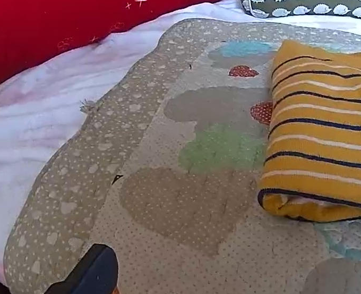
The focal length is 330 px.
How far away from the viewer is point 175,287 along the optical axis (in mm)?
230

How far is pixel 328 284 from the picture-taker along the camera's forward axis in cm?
20.1

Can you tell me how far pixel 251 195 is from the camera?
0.956 ft

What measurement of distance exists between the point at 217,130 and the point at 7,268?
280mm

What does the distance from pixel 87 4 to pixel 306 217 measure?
61.7 centimetres

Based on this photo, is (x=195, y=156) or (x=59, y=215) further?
(x=195, y=156)

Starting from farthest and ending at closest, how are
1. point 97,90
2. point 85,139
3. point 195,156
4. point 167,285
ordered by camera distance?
1. point 97,90
2. point 85,139
3. point 195,156
4. point 167,285

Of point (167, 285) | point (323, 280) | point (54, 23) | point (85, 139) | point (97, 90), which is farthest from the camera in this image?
point (54, 23)

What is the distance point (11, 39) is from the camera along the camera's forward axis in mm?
576

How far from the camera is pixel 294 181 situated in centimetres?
23.9

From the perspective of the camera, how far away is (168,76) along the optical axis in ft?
1.649

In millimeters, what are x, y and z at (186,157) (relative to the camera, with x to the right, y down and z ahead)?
(6, 11, 350)

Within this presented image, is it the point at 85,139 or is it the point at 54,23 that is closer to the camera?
the point at 85,139

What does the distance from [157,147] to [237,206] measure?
128 mm

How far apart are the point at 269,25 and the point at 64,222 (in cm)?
54.1

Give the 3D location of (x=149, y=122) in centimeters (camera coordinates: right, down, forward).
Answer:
(-4.0, -3.1, 42.0)

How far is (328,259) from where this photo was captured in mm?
216

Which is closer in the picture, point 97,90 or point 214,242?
point 214,242

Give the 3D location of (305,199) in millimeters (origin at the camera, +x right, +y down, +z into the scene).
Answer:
(98, 42, 244)

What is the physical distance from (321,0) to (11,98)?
27.57 inches

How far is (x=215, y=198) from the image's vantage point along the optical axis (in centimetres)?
29.3

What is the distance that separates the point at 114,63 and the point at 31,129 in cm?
23.2

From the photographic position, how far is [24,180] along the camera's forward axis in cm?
35.0
